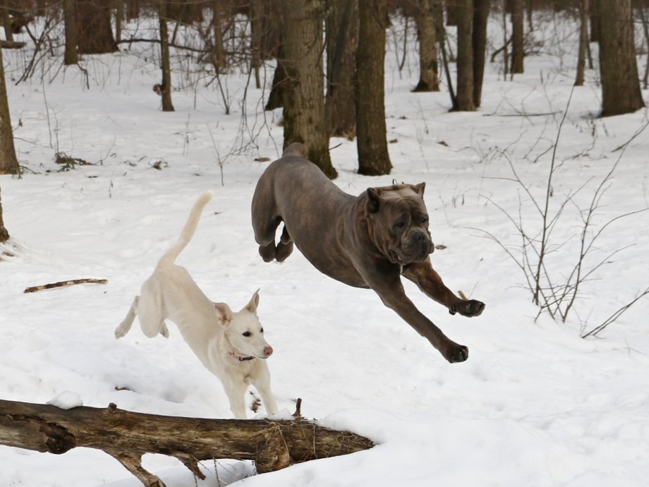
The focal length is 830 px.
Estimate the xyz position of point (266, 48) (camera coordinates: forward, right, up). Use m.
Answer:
(15.24, -1.07, 3.58)

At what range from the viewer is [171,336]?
7.01 metres

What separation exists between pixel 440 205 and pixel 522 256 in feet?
7.04

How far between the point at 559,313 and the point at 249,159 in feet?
23.2

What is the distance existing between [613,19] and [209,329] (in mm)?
12562

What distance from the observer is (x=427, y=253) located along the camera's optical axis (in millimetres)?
3802

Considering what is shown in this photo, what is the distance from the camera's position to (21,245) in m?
9.12

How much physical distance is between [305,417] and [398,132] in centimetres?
1230

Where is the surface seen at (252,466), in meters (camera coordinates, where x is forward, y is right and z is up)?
(4.12, -0.36, -1.10)

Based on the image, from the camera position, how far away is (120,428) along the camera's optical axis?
371cm

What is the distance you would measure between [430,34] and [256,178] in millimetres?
8987

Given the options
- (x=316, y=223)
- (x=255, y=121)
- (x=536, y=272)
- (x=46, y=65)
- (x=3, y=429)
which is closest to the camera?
(x=3, y=429)

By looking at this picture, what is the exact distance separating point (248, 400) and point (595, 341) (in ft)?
11.0

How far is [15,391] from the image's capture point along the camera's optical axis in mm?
5683

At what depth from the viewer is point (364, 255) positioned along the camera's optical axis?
418 centimetres

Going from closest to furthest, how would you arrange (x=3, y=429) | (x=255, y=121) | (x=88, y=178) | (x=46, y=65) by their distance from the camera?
(x=3, y=429), (x=88, y=178), (x=255, y=121), (x=46, y=65)

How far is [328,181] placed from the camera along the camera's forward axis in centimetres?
481

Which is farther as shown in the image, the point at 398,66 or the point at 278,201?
the point at 398,66

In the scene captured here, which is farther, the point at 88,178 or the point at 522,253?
the point at 88,178

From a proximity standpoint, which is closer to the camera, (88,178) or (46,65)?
(88,178)

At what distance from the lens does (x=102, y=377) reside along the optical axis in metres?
6.06

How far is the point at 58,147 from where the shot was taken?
14901mm

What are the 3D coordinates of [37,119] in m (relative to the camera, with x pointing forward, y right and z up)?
(16.74, -5.83, 2.51)
